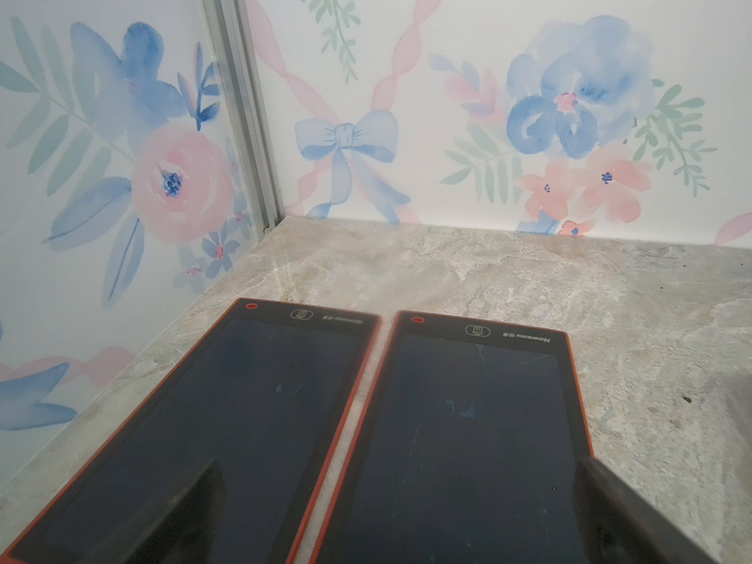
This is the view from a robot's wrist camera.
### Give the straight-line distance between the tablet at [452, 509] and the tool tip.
It's 12.6 centimeters.

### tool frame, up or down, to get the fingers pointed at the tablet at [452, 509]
Go down.

